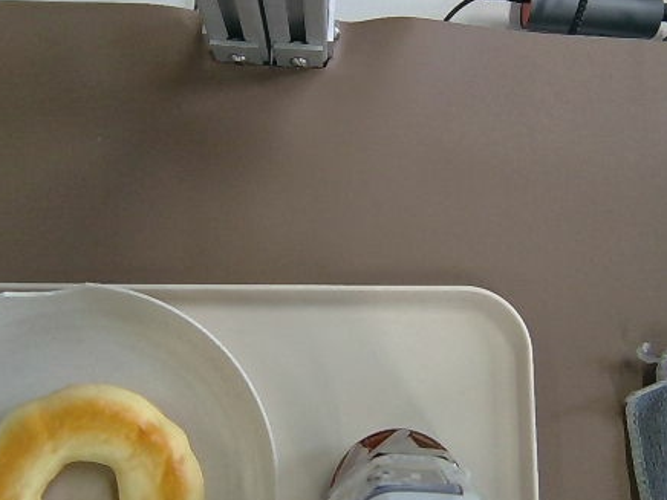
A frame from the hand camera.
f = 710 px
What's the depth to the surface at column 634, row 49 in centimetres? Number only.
39.6
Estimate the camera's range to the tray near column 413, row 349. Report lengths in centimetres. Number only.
36.7
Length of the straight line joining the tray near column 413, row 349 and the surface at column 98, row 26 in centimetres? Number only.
24.8
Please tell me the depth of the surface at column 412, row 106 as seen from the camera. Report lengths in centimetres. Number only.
39.0
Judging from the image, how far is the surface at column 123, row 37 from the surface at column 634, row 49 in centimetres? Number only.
28.9
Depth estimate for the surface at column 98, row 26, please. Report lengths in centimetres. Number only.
39.8
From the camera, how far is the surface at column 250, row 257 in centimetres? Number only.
37.6
